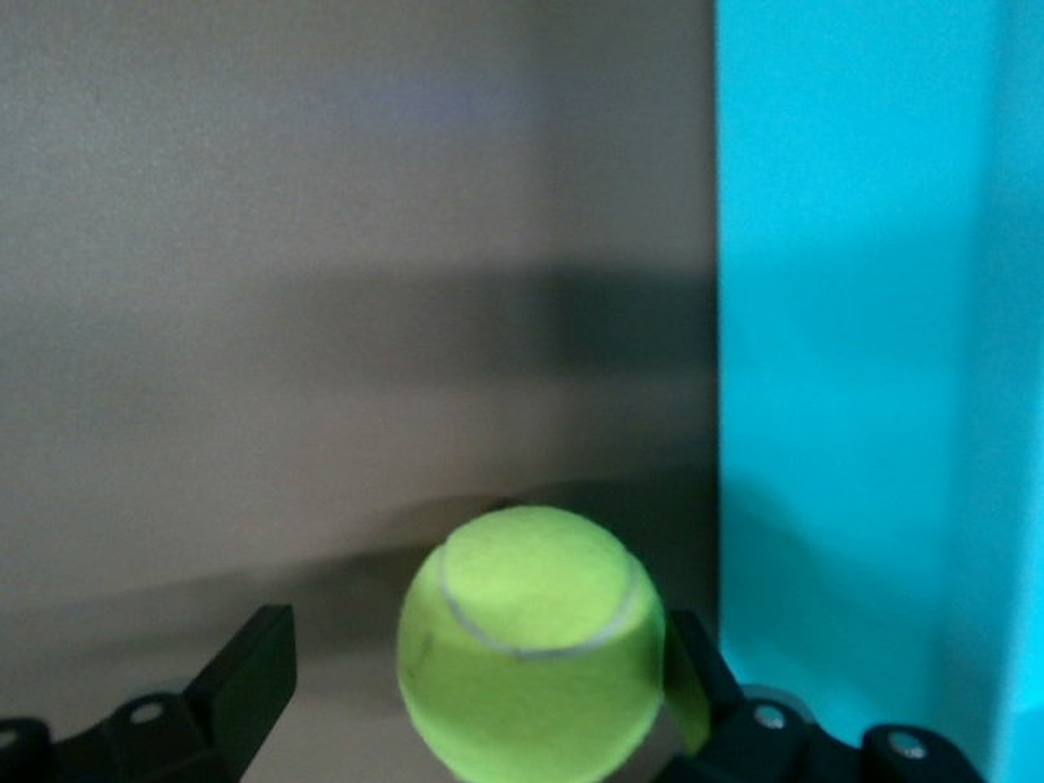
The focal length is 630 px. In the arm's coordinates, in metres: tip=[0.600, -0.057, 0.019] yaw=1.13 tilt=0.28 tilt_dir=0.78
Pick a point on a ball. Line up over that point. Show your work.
Ball: pixel (529, 638)
Going straight down, the gripper lands at: (484, 623)
Error right in the picture ≈ 0.005 m
Error up in the picture ≈ 0.013 m, after correcting for the viewing angle (in raw pixels, the point is below the landing spot)
Picture right, in the arm's axes = (cos(yaw), sin(yaw)) = (cos(1.13), sin(1.13)) = (0.427, 0.904)
Picture up, in the arm's axes = (-sin(yaw), cos(yaw)) = (-0.904, 0.427)
Move = error right × picture right + error up × picture up = 0.005 × (0.427, 0.904) + 0.013 × (-0.904, 0.427) = (-0.010, 0.010) m
Target = tip + move = (0.600, -0.057) + (-0.010, 0.010) = (0.590, -0.047) m
Distance to move = √((-0.010)² + 0.010²) = 0.014 m
Already lined up (within 0.02 m)? 0.014 < 0.02, so yes
